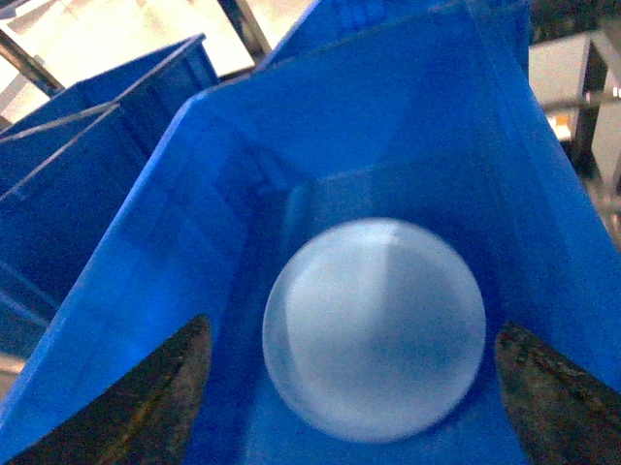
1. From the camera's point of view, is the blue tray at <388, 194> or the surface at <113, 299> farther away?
blue tray at <388, 194>
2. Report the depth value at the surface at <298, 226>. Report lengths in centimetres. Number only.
49.2
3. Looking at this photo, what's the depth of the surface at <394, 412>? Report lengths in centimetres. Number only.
29.7
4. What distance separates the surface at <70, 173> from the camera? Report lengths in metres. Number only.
0.574
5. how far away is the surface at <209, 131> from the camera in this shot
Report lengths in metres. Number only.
0.455
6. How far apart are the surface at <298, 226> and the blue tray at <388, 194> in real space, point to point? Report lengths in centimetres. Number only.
11.8
